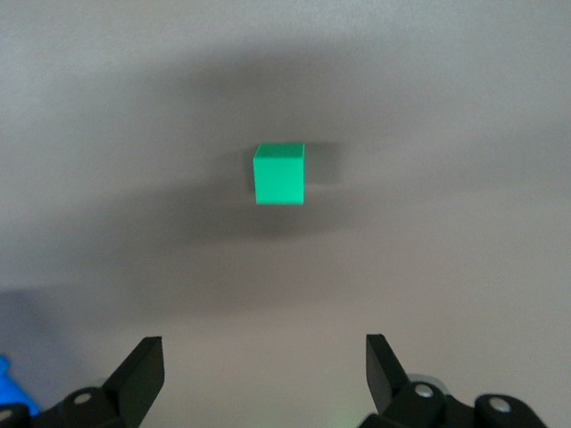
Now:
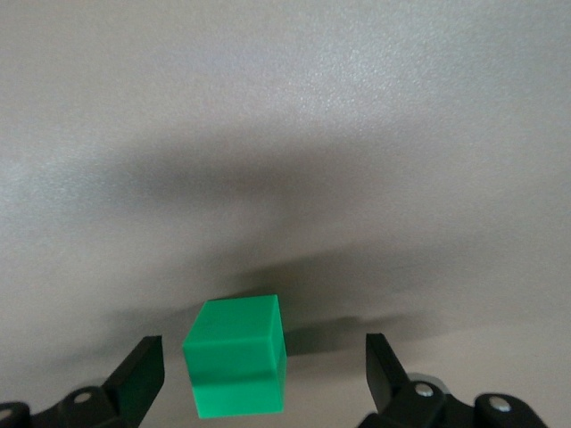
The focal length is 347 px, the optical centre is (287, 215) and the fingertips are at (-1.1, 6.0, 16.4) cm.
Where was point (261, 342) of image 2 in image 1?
[296, 161]
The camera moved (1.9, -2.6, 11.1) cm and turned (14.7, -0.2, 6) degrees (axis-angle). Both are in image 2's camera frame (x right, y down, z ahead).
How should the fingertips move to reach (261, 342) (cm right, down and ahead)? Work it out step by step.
Match in image 1: (296, 161)
Lens distortion: small
Without the rotation = (296, 161) rotated by (-14.7, 0.2, -6) degrees = (296, 250)
Parallax in y = 250 - 342 = -92 px
Pixels from centre = 250 - 215 = 35 px
Depth = (focal length * move down - pixels from centre * move ahead) / parallax = (347 * (-2.6) - 35 * 11.1) / (-92) = (-902.2 - 388.5) / (-92) = -1290.7 / (-92) = 14.0 cm
Right of the camera = (x - centre x) * depth / focal length = (261 - 287) * 14.0 / 347 = -1.0 cm
Down from the camera = (y - centre y) * depth / focal length = (342 - 215) * 14.0 / 347 = 5.1 cm
Offset = (right, down, depth) - fingertips = (-1.0, 5.1, 14.0) - (-1.1, 6.0, 16.4) = (0.1, -0.9, -2.4) cm
Would the fingertips close on that exact spot? maybe
